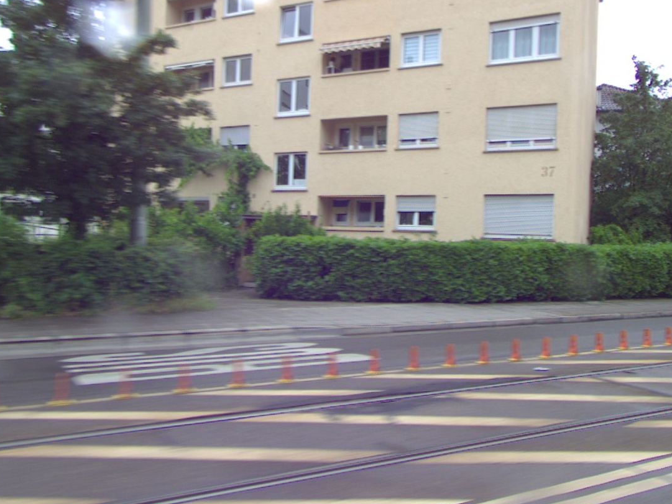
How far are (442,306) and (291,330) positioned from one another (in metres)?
4.85

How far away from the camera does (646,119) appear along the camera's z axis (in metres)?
25.3

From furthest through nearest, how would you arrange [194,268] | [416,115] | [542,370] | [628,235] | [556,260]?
1. [628,235]
2. [416,115]
3. [556,260]
4. [194,268]
5. [542,370]

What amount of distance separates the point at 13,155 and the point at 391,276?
9.32 m

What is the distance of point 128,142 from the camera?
10833 mm

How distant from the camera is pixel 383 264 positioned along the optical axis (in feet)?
53.0

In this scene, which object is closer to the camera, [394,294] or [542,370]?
[542,370]

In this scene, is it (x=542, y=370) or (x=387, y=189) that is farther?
(x=387, y=189)

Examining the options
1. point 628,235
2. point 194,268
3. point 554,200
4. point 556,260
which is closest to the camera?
point 194,268

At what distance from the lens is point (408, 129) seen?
70.8ft

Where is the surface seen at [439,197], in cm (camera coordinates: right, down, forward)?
(348, -178, 2108)

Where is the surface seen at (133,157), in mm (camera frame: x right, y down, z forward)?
(-3974, -1783, 11756)

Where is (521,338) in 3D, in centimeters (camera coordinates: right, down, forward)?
(311, 140, 1057)

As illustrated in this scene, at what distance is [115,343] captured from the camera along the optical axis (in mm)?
9202

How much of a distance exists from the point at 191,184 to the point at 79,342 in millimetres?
17000

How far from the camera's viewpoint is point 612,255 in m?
18.7

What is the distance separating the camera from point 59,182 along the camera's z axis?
11.3 metres

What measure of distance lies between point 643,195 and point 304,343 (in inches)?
752

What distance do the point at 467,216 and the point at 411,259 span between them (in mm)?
5457

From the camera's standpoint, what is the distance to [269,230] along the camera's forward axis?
19360 millimetres

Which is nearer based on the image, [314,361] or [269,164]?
[314,361]

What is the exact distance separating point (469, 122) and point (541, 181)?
298 centimetres

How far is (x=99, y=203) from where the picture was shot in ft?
39.3
